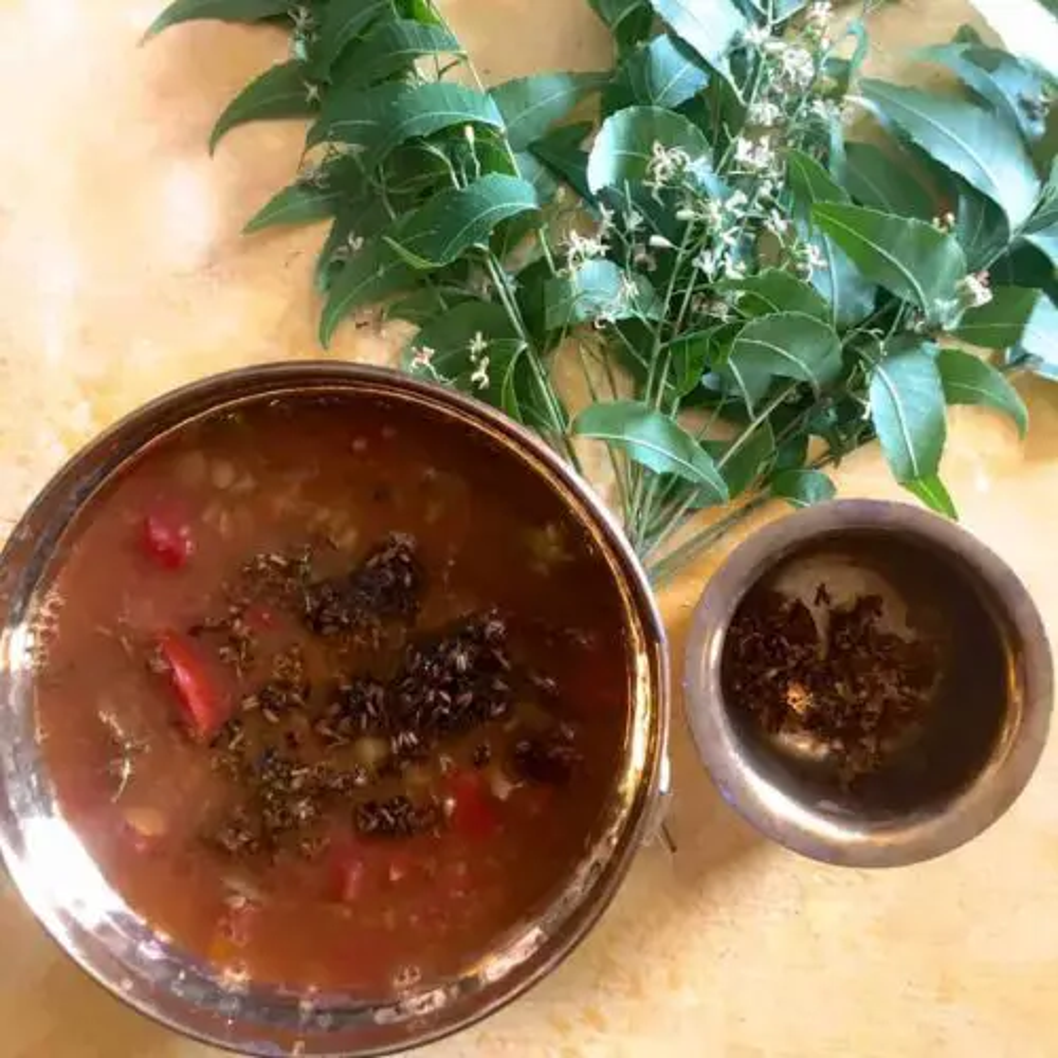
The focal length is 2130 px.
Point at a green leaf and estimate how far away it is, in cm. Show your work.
Location: (398, 115)
Endpoints: (309, 130), (494, 104)
Apparent span = √((494 - 309)² + (130 - 104)²) = 187 px
Real span ≈ 5.1 cm
Depth = focal length × real span / apparent span = 2130 × 5.1 / 187 = 58.1 cm
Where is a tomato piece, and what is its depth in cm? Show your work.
Location: (193, 686)
Endpoints: (168, 633), (214, 733)
Apparent span = √((214 - 168)² + (733 - 633)²) = 110 px
Real span ≈ 3.1 cm
Depth = focal length × real span / apparent span = 2130 × 3.1 / 110 = 60.0 cm
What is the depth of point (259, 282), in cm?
64.4
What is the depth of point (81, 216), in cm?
64.6
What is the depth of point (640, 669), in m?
0.58
